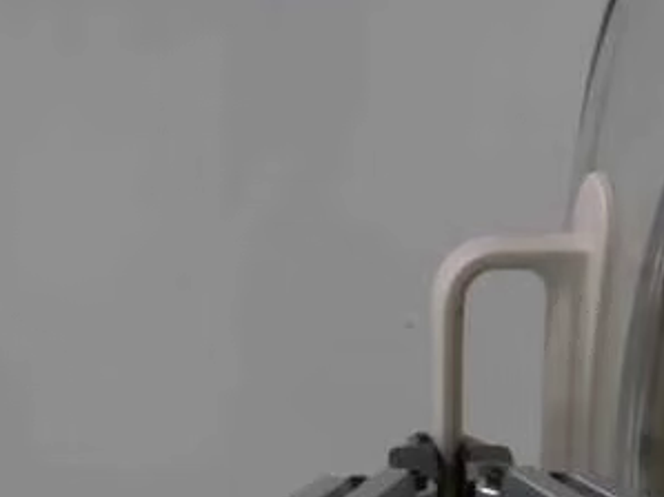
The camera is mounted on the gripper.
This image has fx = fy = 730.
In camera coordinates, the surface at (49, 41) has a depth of 55.5 cm.
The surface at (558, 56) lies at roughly 50.9 cm from the camera.
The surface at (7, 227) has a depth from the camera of 57.4 cm.
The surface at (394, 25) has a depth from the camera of 51.9 cm.
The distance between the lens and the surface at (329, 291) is 54.6 cm.
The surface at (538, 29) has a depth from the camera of 50.9 cm.
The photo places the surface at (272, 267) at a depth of 54.9 cm.
